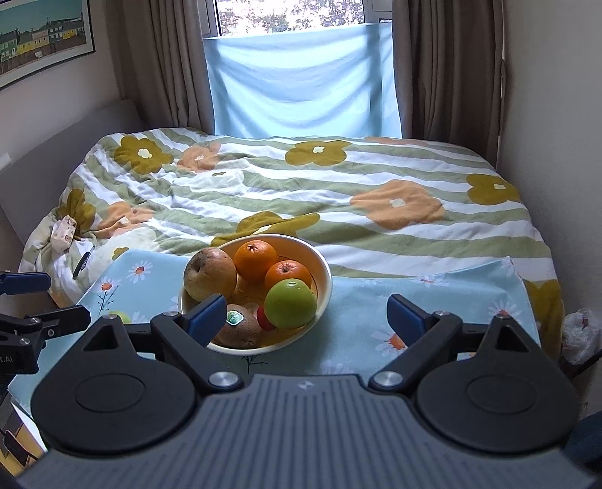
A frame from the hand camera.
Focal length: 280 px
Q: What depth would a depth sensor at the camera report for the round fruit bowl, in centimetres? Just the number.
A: 36.6
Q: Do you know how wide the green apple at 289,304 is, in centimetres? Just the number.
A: 5.3
